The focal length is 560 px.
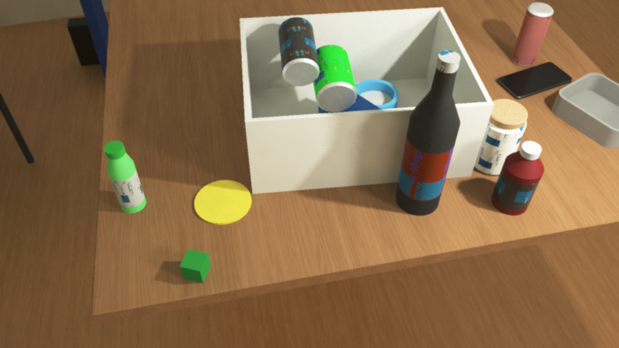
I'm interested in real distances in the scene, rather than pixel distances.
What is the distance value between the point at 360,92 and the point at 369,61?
0.216ft

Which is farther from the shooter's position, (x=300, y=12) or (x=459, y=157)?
(x=300, y=12)

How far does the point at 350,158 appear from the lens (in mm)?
950

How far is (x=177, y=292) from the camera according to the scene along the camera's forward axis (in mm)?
851

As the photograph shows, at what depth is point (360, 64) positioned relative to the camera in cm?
116.9

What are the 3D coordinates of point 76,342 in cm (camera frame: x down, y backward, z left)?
(54.3, -178.5, 74.9)

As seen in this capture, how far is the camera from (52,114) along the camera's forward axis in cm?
254.0

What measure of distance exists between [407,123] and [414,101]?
27.2cm

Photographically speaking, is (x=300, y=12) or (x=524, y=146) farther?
(x=300, y=12)

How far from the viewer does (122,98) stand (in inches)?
45.93

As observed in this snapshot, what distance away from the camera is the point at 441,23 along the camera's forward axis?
1094mm

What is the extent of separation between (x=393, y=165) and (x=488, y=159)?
0.572 ft

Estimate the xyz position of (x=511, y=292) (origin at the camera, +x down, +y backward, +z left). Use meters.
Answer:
(0.410, -1.922, -0.699)

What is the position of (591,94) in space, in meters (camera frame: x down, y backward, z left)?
(-0.168, -1.179, -0.599)

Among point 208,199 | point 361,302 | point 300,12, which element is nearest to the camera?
point 208,199

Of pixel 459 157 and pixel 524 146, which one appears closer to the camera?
pixel 524 146

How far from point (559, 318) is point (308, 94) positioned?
4.134 feet

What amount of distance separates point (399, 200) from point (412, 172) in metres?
0.085

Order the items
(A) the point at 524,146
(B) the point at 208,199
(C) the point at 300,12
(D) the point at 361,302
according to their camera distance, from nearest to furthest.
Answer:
(A) the point at 524,146
(B) the point at 208,199
(C) the point at 300,12
(D) the point at 361,302

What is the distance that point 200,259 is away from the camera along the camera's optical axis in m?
0.852

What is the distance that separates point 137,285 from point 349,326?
3.611 ft

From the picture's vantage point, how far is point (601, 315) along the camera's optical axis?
6.110 feet

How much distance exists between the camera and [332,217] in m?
0.953
